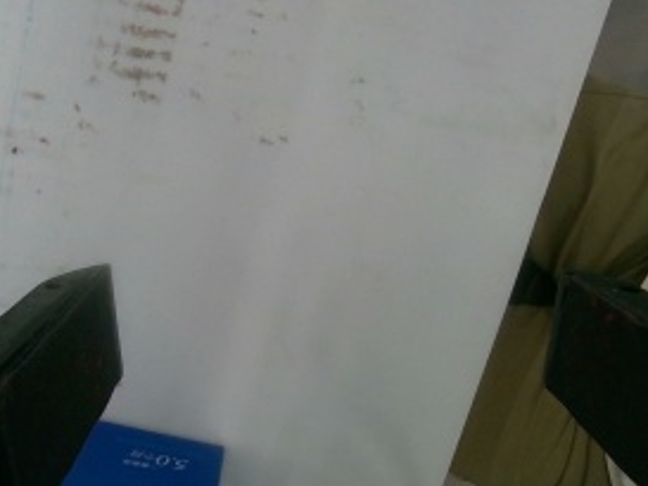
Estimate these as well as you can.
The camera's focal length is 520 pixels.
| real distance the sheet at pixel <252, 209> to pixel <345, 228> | 5 centimeters |
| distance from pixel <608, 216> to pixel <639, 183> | 3 centimeters |
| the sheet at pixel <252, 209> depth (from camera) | 29 centimeters |
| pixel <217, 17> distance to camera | 28 centimeters |
